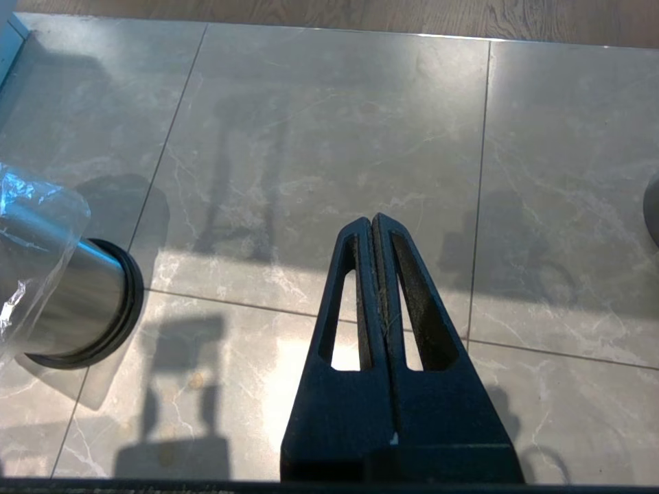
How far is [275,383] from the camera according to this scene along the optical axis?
0.687m

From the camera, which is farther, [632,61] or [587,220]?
[632,61]

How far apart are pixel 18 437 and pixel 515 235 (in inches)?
33.89

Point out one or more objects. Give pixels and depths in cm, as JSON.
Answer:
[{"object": "bin", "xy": [67, 302], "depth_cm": 62.3}]

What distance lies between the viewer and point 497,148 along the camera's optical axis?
78.1 centimetres

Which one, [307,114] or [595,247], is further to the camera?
[307,114]

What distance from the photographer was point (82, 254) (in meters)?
0.651

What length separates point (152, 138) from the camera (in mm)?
868

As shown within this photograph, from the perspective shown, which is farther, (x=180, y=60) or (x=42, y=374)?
(x=180, y=60)

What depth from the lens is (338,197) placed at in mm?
784

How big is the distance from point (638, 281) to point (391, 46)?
0.614m

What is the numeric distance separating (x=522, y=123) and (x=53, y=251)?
0.764 metres

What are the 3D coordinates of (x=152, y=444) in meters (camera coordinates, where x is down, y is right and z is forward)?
(0.303, -0.270, 0.677)

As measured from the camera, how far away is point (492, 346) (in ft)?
2.178

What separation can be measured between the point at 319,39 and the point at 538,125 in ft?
1.523

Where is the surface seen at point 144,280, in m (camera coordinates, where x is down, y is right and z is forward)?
(0.058, -0.320, 0.771)

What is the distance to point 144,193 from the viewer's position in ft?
2.720

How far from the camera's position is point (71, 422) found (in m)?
0.702
